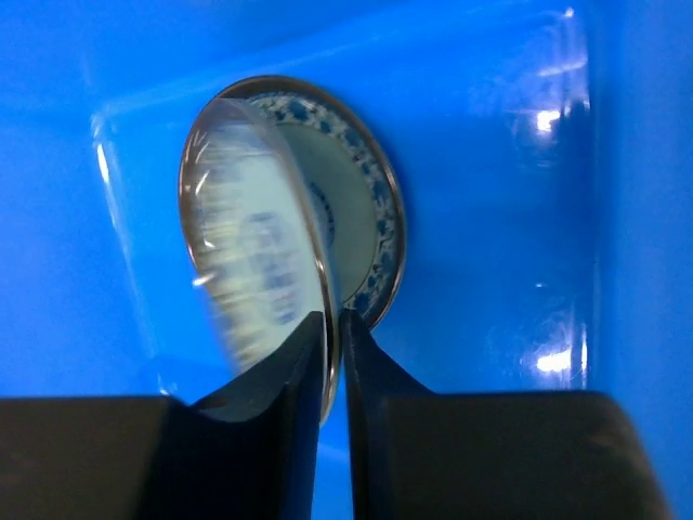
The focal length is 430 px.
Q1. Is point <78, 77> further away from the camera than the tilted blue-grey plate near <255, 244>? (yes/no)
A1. yes

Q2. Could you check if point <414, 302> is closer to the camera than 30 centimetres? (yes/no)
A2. yes

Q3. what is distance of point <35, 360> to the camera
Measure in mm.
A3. Maybe 294 millimetres.

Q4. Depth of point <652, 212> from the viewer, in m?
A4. About 0.160 metres.

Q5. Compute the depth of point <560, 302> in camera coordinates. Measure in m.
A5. Roughly 0.187 metres.

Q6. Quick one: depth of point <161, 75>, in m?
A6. Roughly 0.254 metres.

